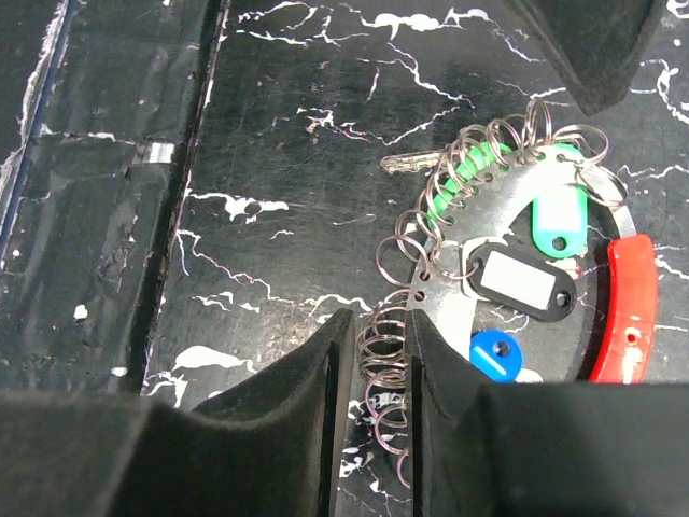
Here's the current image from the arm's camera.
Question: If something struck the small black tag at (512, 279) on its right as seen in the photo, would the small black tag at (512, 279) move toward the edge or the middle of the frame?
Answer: the middle

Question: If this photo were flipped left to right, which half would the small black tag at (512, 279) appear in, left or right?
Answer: left

